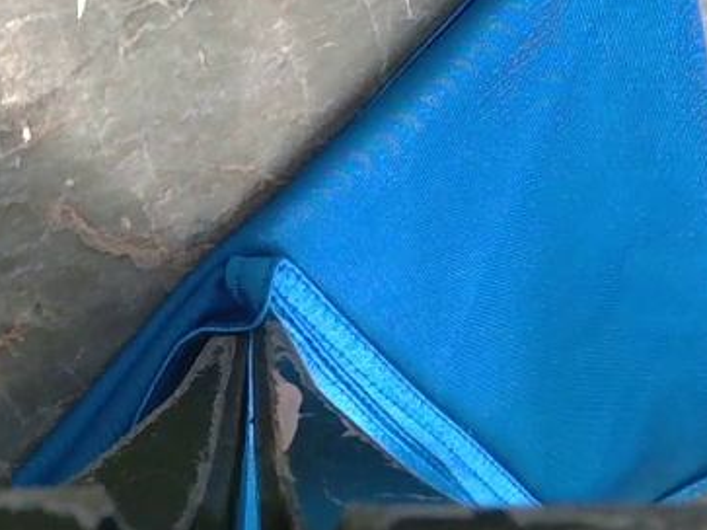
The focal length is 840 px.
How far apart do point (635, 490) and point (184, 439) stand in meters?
0.25

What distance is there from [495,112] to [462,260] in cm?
3.3

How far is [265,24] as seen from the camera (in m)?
0.13

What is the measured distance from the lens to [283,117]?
14.1 centimetres

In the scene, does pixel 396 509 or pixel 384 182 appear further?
pixel 384 182

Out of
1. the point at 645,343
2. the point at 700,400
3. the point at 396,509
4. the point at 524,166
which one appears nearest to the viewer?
the point at 396,509

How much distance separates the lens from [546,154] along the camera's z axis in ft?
0.61

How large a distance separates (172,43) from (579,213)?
11.6cm

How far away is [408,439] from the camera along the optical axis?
0.645 ft

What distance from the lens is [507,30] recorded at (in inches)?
6.27

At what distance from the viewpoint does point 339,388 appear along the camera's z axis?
17.4 centimetres

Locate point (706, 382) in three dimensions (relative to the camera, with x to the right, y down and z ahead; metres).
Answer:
(0.114, 0.038, 0.291)

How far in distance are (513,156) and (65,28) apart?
0.10m

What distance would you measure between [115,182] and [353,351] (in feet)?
0.22

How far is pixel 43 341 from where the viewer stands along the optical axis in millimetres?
129

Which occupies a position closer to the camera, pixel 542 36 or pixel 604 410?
pixel 542 36

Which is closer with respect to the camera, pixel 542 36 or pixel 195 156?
pixel 195 156

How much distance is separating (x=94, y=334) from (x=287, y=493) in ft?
0.23

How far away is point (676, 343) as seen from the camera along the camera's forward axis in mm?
269

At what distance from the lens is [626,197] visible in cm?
21.3

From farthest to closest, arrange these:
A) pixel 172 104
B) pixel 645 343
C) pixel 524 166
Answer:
pixel 645 343 > pixel 524 166 > pixel 172 104

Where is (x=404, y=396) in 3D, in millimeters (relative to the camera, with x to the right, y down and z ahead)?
(11, 29, 191)

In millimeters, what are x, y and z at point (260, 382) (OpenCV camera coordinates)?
(-13, 16, 112)
